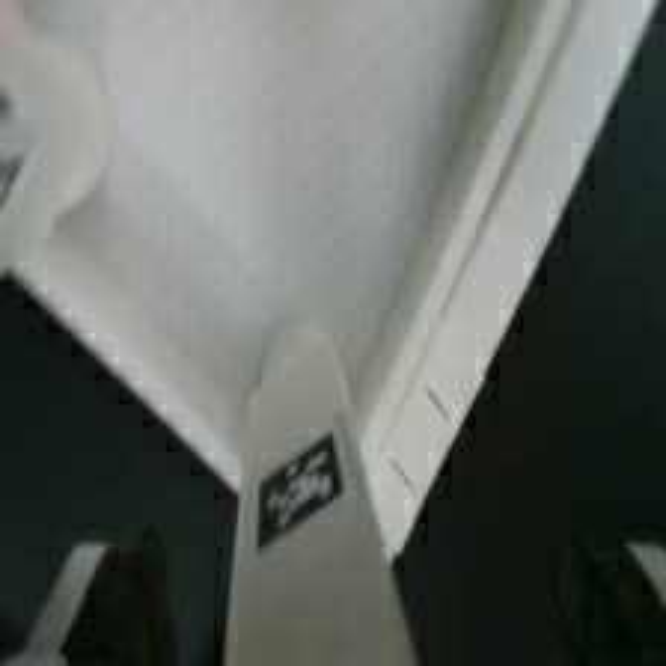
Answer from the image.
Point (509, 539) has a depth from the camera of 22 cm.
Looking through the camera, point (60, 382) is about 18 cm away.
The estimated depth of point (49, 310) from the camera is 18 cm.
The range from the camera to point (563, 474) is 22 cm.
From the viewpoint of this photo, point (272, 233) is 18 cm away.
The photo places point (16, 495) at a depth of 19 cm.
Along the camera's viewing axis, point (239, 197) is 18 cm out.
